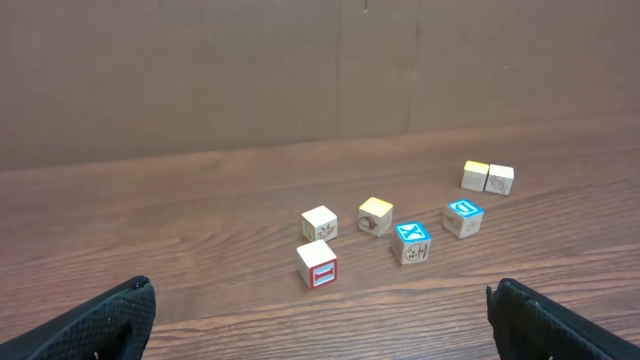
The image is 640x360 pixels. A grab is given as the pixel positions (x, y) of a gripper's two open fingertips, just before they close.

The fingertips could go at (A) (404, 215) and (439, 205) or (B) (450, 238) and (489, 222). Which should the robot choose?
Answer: B

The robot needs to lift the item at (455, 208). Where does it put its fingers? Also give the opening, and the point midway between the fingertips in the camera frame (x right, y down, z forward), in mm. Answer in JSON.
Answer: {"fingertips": [[436, 230], [487, 220]], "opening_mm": 70, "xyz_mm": [166, 52, 381]}

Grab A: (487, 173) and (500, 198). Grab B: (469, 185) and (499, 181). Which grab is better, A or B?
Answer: A

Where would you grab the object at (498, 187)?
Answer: [[453, 178], [517, 186]]

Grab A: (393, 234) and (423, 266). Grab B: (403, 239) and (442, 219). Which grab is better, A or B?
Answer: A

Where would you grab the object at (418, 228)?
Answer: [[385, 251], [432, 244]]

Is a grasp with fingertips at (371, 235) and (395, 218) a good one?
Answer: Yes

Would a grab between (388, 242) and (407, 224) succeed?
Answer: No

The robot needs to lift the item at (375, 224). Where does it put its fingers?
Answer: [[356, 214], [395, 230]]

